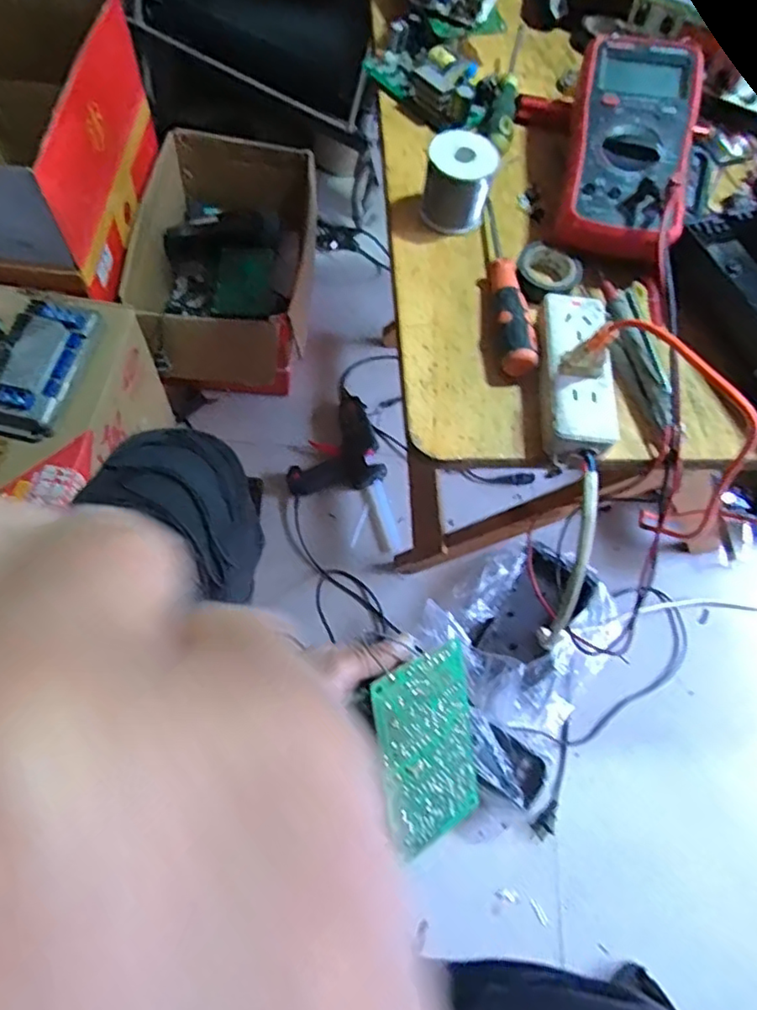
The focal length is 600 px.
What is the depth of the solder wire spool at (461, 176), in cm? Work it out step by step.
Opposite edges: (459, 129), (459, 235)
Physical size ≈ 8.4 cm
Apparent size = 235 − 129 = 106 px
Depth = focal length × physical size / apparent size = 600 × 8.4 / 106 = 47.5 cm
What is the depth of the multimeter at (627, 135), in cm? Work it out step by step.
Opposite edges: (647, 37), (610, 257)
Physical size ≈ 17.4 cm
Apparent size = √((647 − 610)² + (257 − 37)²) = 223 px
Depth = focal length × physical size / apparent size = 600 × 17.4 / 223 = 46.8 cm
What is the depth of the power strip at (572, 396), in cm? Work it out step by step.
Opposite edges: (554, 294), (567, 461)
Physical size ≈ 11.6 cm
Apparent size = √((567 − 554)² + (461 − 294)²) = 168 px
Depth = focal length × physical size / apparent size = 600 × 11.6 / 168 = 41.4 cm
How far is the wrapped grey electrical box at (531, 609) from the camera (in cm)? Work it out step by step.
Opposite edges: (559, 553), (494, 654)
Physical size ≈ 17.7 cm
Apparent size = √((559 − 494)² + (654 − 553)²) = 120 px
Depth = focal length × physical size / apparent size = 600 × 17.7 / 120 = 88.5 cm
